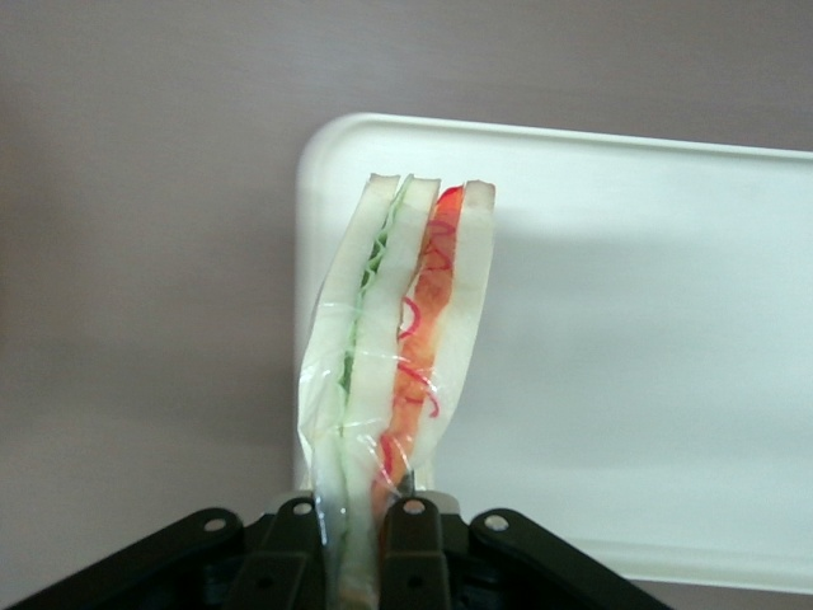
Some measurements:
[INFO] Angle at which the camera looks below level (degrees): 73
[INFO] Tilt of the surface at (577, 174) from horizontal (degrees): 0
